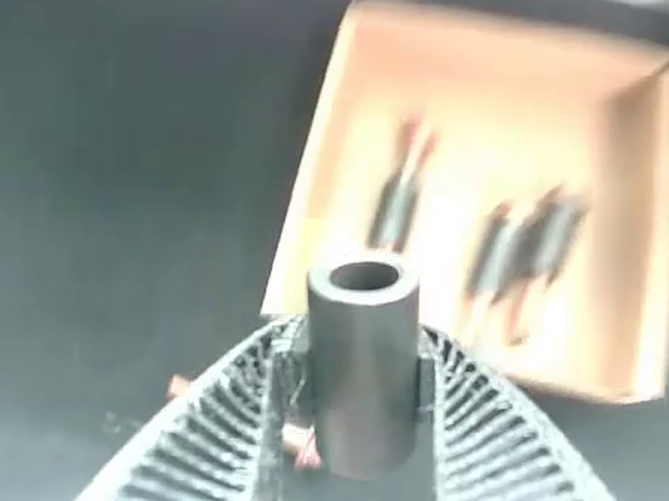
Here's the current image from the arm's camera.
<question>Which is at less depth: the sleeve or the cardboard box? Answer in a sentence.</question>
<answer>That would be the sleeve.</answer>
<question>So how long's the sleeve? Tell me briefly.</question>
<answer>1.7in or so.</answer>
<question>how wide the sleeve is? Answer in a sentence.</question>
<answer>It's about 0.8in across.</answer>
